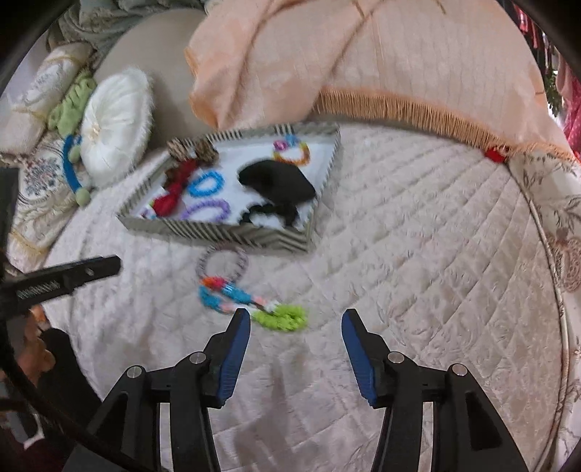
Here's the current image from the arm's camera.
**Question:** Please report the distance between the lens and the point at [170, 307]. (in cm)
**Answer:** 20.8 cm

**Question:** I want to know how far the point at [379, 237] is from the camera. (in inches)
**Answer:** 8.4 in

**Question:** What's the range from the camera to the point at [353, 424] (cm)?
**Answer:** 12.2 cm

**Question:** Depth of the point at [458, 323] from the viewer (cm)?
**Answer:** 14.6 cm

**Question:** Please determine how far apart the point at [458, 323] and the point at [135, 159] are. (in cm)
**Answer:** 72.8 cm

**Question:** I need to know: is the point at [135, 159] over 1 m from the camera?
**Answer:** No

